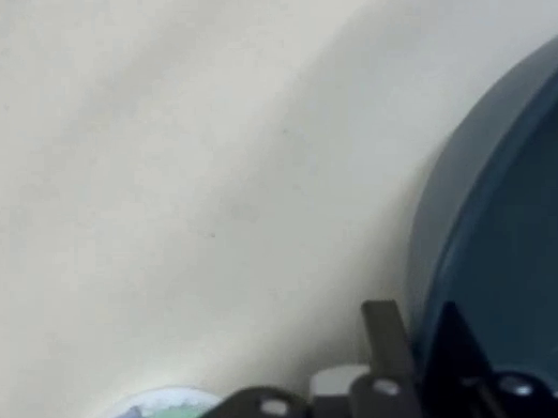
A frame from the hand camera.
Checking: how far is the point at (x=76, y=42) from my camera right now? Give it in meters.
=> Depth: 0.190 m.
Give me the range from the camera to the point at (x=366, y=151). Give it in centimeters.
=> It's roughly 21.6 cm from the lens.
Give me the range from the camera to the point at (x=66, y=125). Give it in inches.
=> I'd say 7.8 in.
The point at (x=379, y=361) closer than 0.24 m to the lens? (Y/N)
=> Y
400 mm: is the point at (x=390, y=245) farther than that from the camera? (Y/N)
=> N
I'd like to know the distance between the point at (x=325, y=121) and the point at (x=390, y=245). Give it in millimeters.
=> Around 43 mm, point to point.
